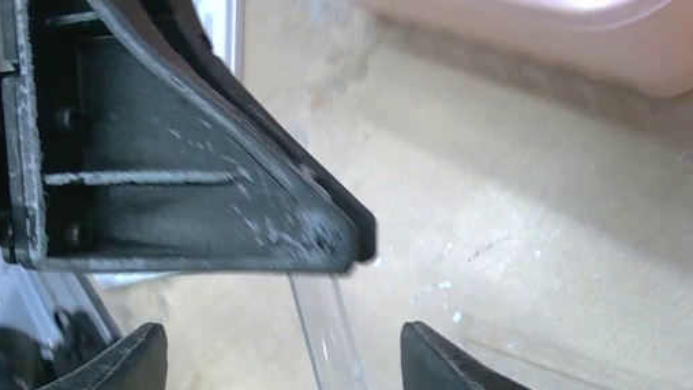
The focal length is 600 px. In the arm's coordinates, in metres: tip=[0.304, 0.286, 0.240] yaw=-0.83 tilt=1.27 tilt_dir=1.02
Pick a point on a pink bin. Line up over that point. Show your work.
Pink bin: pixel (594, 19)
Where the gripper would land: (568, 384)
Gap right in the image ≈ 0.065 m
Gap up in the image ≈ 0.107 m
Image right, in the arm's axes = (cos(yaw), sin(yaw)) = (cos(-0.83), sin(-0.83)) = (0.675, -0.738)
Image up, in the arm's axes = (-sin(yaw), cos(yaw)) = (0.738, 0.675)
Move = gap right × image right + gap up × image up = 0.065 × (0.675, -0.738) + 0.107 × (0.738, 0.675) = (0.123, 0.024) m
Goal = tip + move = (0.304, 0.286) + (0.123, 0.024) = (0.427, 0.310) m
Length of the move = √(0.123² + 0.024²) = 0.125 m
Lined up before moving (within 0.02 m)? 0.125 ≥ 0.02, so no
